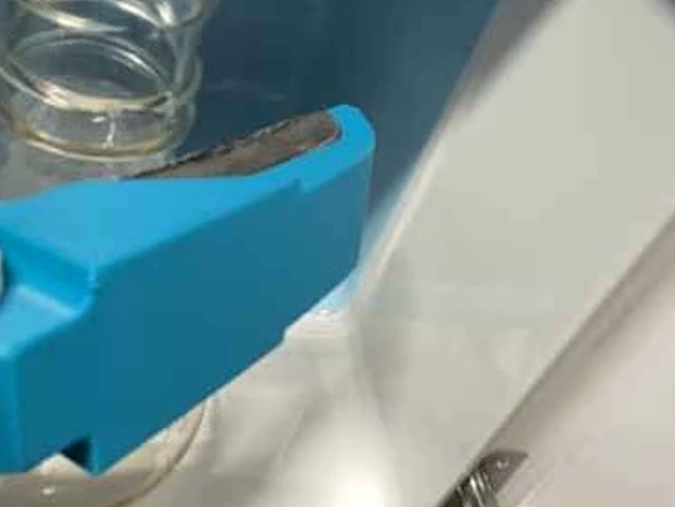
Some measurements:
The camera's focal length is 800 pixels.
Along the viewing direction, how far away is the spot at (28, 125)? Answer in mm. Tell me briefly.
Estimated at 137 mm.
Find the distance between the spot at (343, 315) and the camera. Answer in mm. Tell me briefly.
Close to 273 mm.
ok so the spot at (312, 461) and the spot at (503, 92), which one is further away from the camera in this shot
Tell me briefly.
The spot at (312, 461), by depth.
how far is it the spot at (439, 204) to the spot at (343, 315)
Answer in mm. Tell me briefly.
Straight line: 66 mm.
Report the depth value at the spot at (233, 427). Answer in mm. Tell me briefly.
Somewhere near 233 mm.
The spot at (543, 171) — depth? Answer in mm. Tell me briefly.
178 mm or so.
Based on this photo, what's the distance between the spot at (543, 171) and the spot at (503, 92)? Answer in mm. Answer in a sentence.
I get 28 mm.
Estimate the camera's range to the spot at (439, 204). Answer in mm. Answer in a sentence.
That's 223 mm.
